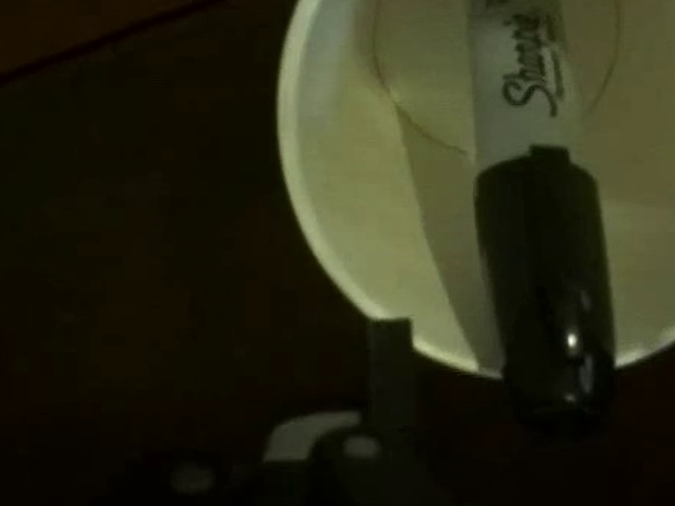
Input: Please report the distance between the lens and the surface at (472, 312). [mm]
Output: 198 mm
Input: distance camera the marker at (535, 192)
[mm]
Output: 189 mm
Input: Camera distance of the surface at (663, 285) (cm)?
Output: 19.2 cm
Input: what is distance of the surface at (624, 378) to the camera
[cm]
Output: 30.8 cm
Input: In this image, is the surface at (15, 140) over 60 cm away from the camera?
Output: no
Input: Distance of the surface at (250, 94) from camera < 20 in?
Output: yes
